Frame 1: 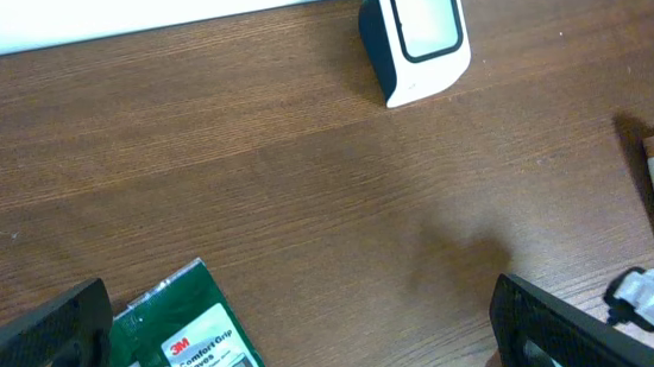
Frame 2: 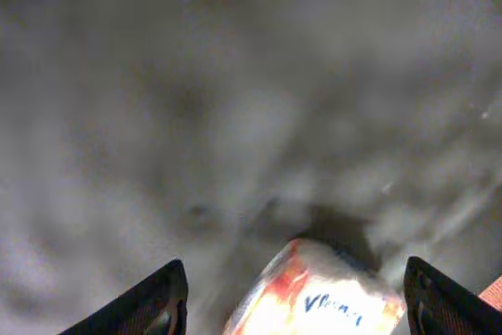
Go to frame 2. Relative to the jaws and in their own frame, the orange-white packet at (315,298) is 0 inches right, 1 inch down and 0 inches forward.
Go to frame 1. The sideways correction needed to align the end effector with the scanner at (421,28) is 4 inches right.
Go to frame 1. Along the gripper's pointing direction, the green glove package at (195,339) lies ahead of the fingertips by 6 inches.
